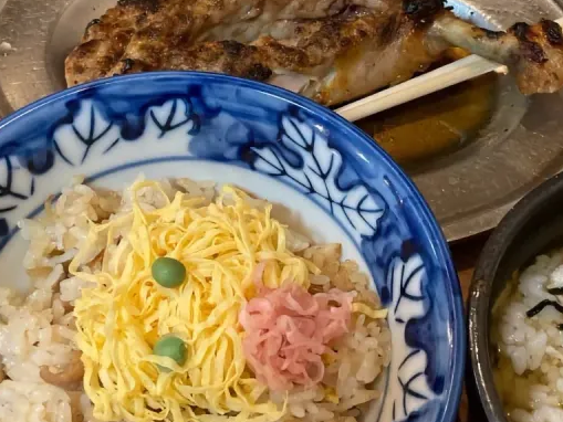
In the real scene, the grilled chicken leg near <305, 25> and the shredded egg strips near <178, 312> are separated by 5.7 in, point to point.
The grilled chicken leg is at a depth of 15.3 in.
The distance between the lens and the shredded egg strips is 11.4 in.
